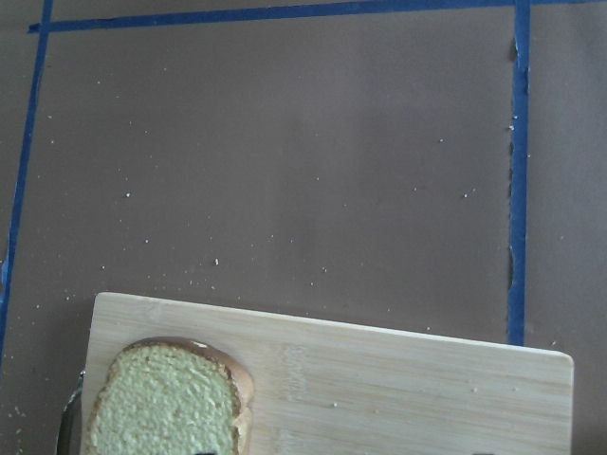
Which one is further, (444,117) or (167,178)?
(167,178)

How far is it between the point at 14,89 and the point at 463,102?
396mm

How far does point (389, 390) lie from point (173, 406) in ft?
0.483

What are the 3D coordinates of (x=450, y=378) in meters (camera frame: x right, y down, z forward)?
(0.094, 0.099, 0.283)

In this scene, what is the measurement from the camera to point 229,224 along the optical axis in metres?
0.344

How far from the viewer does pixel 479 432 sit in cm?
27.7

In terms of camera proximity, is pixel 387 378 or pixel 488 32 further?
pixel 488 32

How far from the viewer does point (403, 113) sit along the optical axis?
0.323 metres

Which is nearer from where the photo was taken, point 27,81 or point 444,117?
point 444,117

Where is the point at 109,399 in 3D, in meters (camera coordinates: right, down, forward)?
(-0.138, 0.123, 0.309)

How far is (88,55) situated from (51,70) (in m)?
0.040

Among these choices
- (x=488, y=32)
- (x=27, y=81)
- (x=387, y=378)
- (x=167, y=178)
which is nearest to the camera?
(x=387, y=378)

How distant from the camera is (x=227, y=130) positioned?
353mm

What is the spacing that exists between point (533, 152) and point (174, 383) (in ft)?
0.963

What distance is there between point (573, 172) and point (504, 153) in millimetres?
46

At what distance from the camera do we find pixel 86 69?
390 millimetres

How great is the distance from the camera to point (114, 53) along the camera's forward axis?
38.6cm

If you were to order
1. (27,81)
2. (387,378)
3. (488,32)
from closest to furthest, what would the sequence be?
(387,378)
(488,32)
(27,81)

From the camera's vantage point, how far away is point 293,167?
337mm

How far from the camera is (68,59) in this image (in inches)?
15.59

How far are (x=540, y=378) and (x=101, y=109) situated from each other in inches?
15.56

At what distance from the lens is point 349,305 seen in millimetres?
316

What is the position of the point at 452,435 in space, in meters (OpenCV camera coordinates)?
(0.095, 0.134, 0.280)
